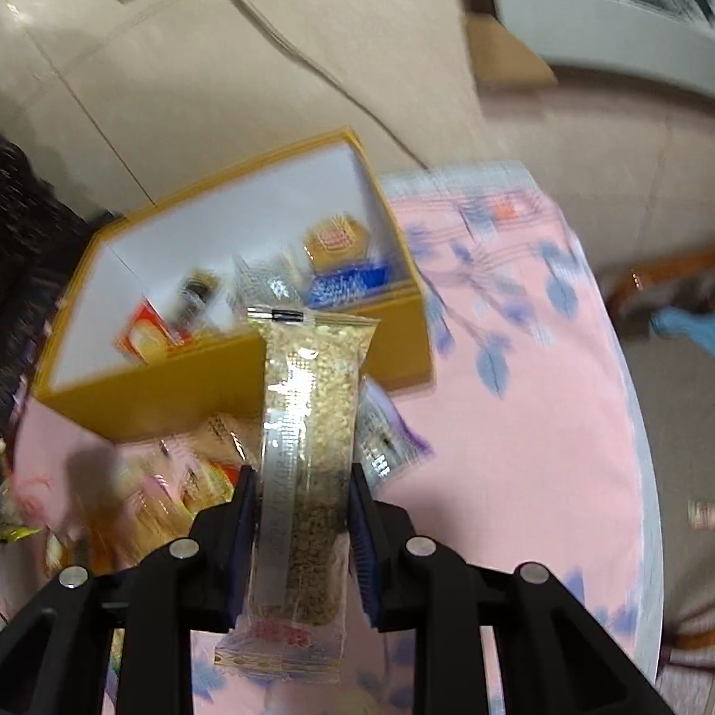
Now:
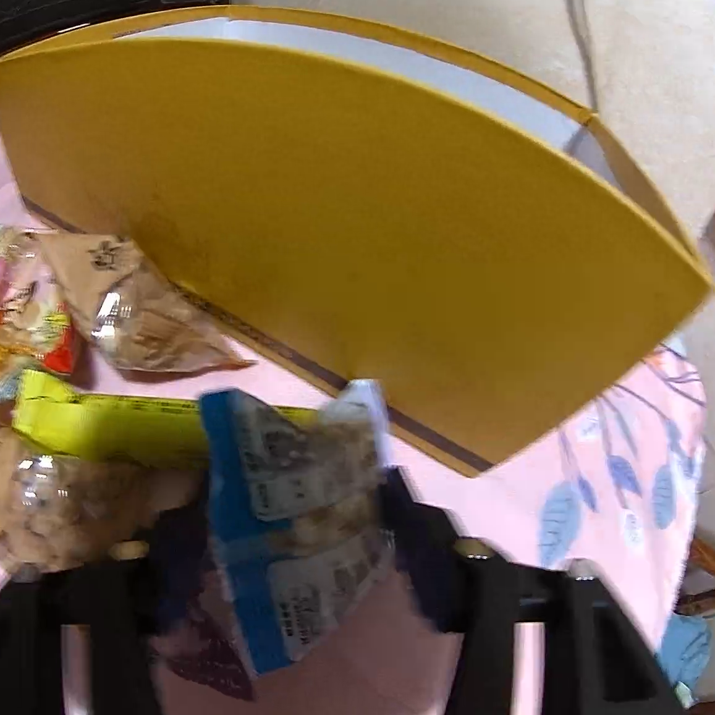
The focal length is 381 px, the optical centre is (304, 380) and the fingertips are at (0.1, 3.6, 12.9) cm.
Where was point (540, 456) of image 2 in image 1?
[460, 347]
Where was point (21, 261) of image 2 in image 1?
[173, 462]
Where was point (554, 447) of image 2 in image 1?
[465, 337]
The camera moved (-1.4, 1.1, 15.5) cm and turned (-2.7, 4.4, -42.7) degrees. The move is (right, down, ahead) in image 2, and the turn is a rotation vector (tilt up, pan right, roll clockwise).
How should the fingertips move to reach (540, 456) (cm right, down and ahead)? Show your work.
Same point in image 1: (460, 347)
Lens distortion: too large to triangulate
Depth ≈ 15.1 cm
Right of the camera ≈ 11.1 cm
Down from the camera ≈ 3.6 cm
From the fingertips = (right, down, depth) - fingertips = (11.1, 3.6, 15.1) - (0.1, 3.6, 12.9) = (11.0, 0.0, 2.2) cm
Is that point where the fingertips would close? no
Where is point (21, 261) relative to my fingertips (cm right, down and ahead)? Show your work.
Same point in image 1: (173, 462)
Lens distortion: too large to triangulate
Depth ≈ 16.3 cm
Right of the camera ≈ -15.9 cm
Down from the camera ≈ -6.7 cm
From the fingertips = (right, down, depth) - fingertips = (-15.9, -6.7, 16.3) - (0.1, 3.6, 12.9) = (-16.0, -10.3, 3.4) cm
Is that point where the fingertips would close? no
